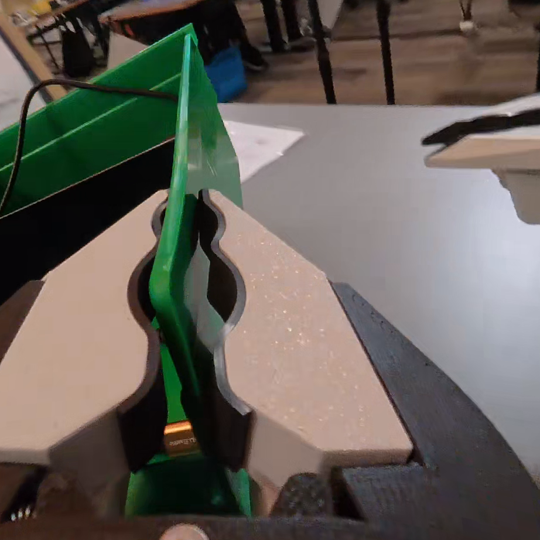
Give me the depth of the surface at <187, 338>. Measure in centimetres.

~10.6 cm

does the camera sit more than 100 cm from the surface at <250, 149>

Nope

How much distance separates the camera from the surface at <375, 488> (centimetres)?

~6.6 cm

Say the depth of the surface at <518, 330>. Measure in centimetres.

~40.5 cm

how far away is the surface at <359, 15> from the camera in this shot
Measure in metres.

~3.517 m

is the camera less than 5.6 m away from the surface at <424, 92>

Yep

